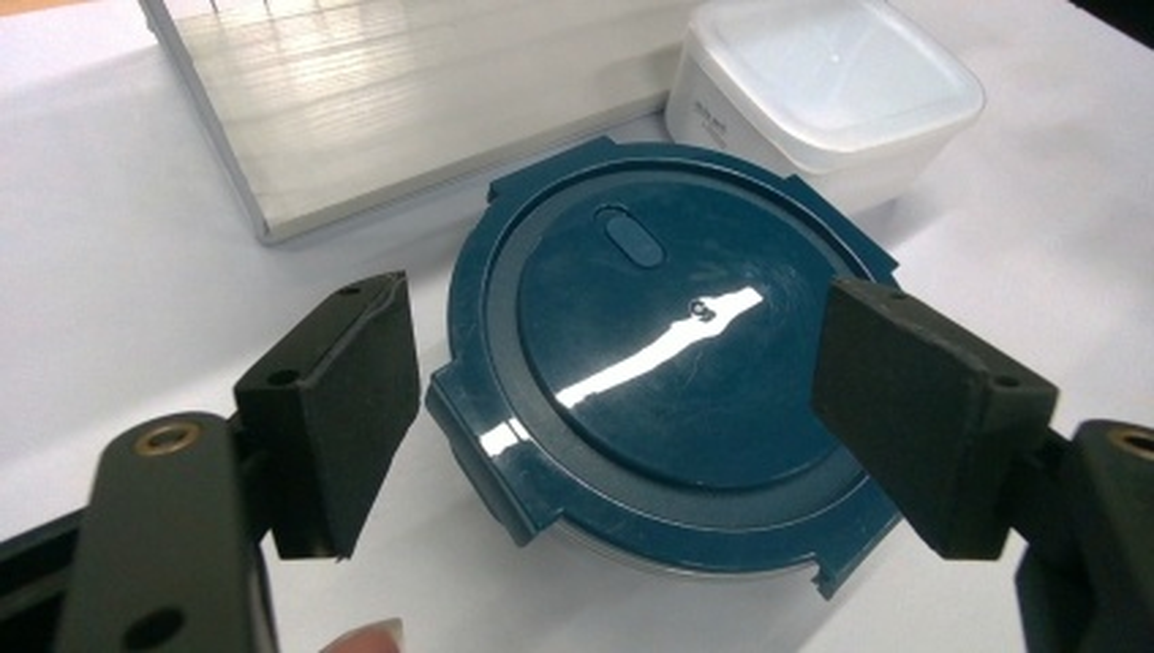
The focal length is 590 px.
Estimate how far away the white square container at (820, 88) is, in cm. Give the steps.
True size: about 12.4 cm
Edges: (689, 33), (944, 141)
Size in the image = sqrt((944 - 689)^2 + (141 - 33)^2) = 277 px
Distance = focal length * true size / size in the image = 590 * 12.4 / 277 = 26.4 cm
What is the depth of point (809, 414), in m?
0.162
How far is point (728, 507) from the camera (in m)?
0.147
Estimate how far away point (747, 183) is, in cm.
20.7
